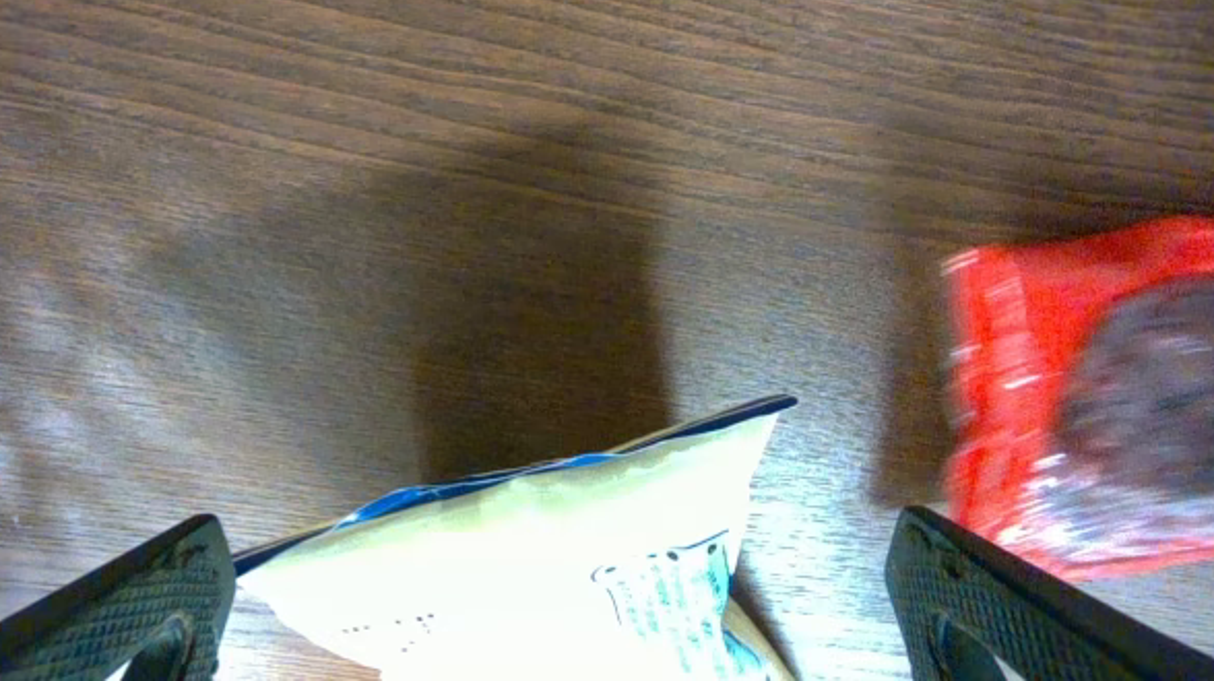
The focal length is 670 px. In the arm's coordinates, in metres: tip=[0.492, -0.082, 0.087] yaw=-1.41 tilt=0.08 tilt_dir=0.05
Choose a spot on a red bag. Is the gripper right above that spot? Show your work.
Red bag: pixel (1089, 316)
Going straight down, the gripper lands at: (560, 306)
Gap right in the image: about 0.141 m
Gap up in the image: about 0.001 m
Image right, in the arm's axes = (cos(yaw), sin(yaw)) = (cos(-1.41), sin(-1.41)) = (0.160, -0.987)
Image up, in the arm's axes = (-sin(yaw), cos(yaw)) = (0.987, 0.160)
Move = gap right * image right + gap up * image up = 0.141 * (0.160, -0.987) + 0.001 * (0.987, 0.160) = (0.024, -0.139) m
Target = tip + move = (0.492, -0.082) + (0.024, -0.139) = (0.516, -0.221) m
Distance to move = sqrt(0.024^2 + (-0.139)^2) = 0.141 m
Lined up (within 0.02 m)? 0.141 >= 0.02, so no
